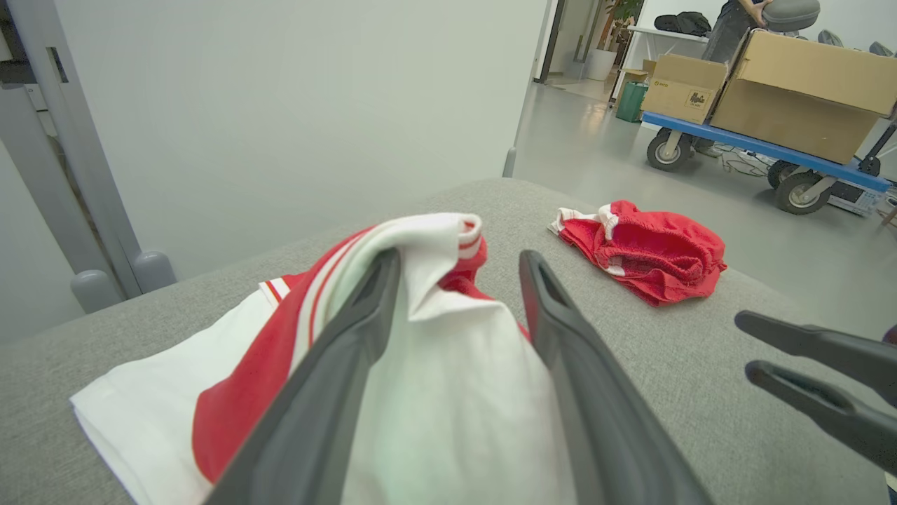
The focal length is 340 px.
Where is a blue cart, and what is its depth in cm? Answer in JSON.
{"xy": [811, 193], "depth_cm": 179.8}
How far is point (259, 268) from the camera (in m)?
0.29
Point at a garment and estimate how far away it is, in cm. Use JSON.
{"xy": [655, 250], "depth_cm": 33.9}
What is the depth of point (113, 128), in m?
0.38
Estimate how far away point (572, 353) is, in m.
0.07
